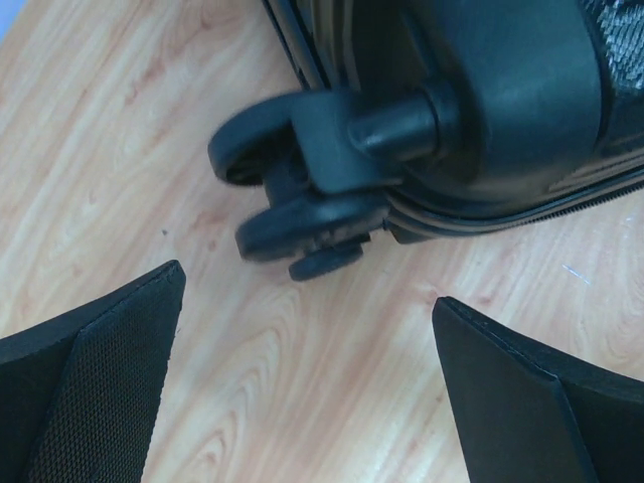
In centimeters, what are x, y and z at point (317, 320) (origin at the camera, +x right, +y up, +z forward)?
(-0.4, -5.8, 31.7)

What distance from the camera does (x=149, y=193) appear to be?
1.100 feet

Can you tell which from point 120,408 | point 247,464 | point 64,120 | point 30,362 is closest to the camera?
point 30,362

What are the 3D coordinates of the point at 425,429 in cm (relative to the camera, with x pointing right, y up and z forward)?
(7.2, -13.1, 30.4)

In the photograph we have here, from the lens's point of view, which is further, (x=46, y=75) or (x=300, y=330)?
(x=46, y=75)

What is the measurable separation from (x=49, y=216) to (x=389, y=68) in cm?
31.5

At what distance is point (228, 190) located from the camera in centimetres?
33.1

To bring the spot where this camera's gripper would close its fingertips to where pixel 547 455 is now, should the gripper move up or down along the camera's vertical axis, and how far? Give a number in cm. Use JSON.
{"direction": "down", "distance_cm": 1.9}

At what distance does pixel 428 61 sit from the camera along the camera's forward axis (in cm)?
11.8

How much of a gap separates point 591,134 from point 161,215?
11.57 inches

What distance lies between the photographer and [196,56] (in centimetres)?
34.5

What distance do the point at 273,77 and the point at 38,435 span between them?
0.31m

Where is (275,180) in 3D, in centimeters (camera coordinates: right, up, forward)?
(-1.4, 1.9, 13.3)

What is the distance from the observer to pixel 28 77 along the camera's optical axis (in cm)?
35.4

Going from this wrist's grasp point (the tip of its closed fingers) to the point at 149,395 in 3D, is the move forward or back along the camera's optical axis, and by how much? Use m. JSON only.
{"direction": "back", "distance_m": 0.028}

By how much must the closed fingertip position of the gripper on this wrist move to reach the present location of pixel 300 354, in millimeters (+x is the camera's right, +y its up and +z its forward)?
(-11, -62, 166)

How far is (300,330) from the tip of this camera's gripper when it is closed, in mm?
174

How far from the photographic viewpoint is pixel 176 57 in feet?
1.13

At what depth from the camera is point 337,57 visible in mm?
161

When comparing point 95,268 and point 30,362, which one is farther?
point 95,268

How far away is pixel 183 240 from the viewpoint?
33.0cm

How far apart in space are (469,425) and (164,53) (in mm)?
348

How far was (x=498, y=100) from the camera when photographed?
105 mm

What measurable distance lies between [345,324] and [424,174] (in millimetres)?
187

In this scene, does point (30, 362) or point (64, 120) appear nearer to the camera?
point (30, 362)

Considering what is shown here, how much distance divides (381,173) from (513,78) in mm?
39

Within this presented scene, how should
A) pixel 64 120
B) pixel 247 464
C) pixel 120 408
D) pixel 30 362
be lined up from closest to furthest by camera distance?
pixel 30 362
pixel 120 408
pixel 247 464
pixel 64 120
